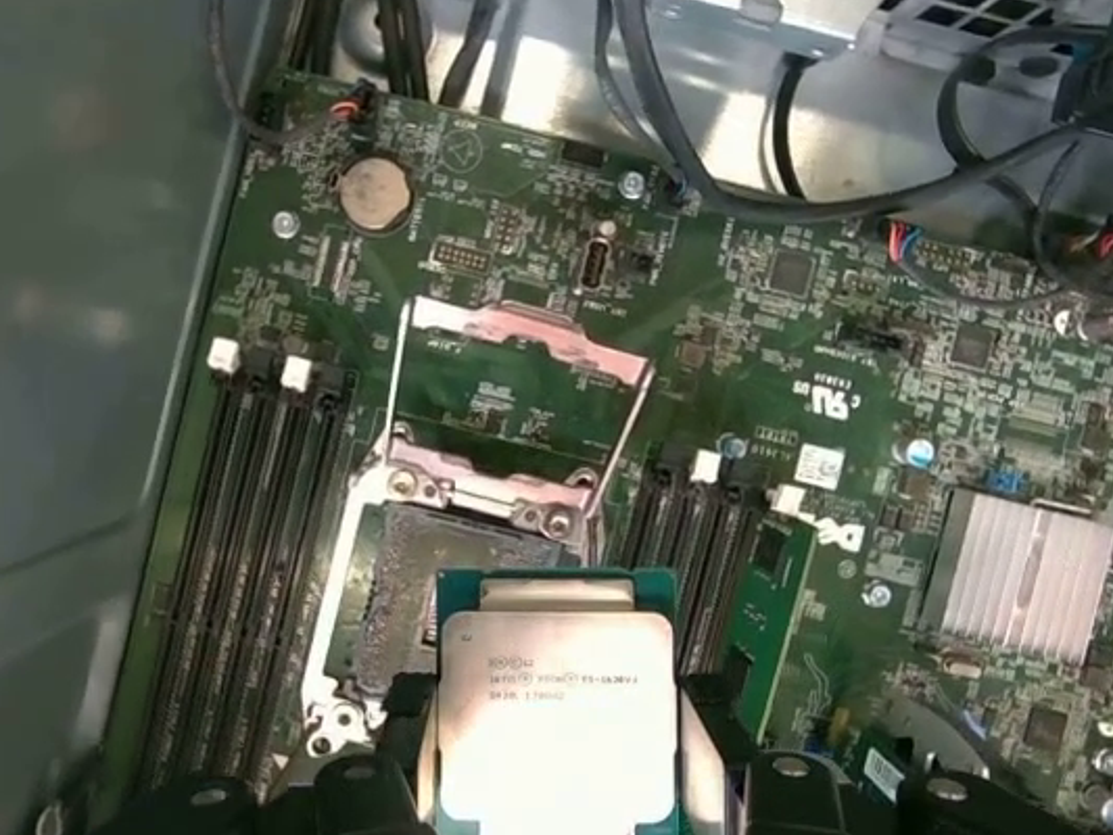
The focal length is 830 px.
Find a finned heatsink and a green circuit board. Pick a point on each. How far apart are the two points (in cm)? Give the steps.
Finned heatsink: at (1020, 570), depth: about 23.3 cm
Green circuit board: at (752, 320), depth: about 24.3 cm
Offset in the image plane: about 10.3 cm
Depth offset = 24.3 - 23.3 = 1.0 cm
Straight-line distance = sqrt(offset in the image plane^2 + depth offset^2) = sqrt(10.3^2 + 1.0^2) = 10.3 cm
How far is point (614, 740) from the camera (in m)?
0.149
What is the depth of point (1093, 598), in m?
0.234
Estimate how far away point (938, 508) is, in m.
0.245
